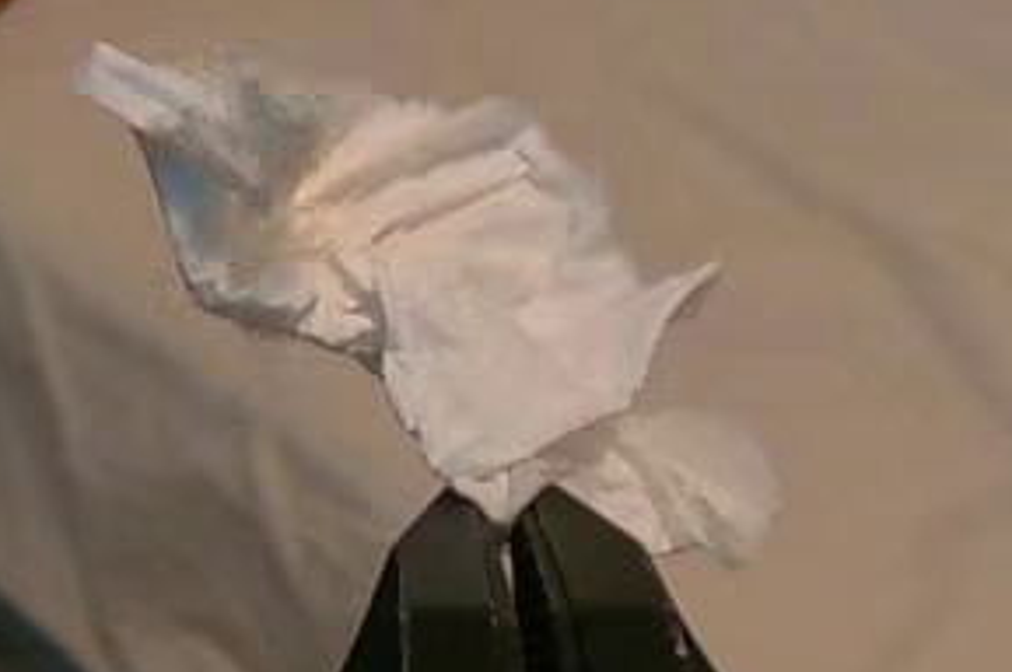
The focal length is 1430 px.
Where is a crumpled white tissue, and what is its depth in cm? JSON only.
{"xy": [428, 288], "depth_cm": 12.3}
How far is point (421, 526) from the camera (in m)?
0.10
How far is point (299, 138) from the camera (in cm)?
12.1
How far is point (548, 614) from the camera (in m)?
0.09
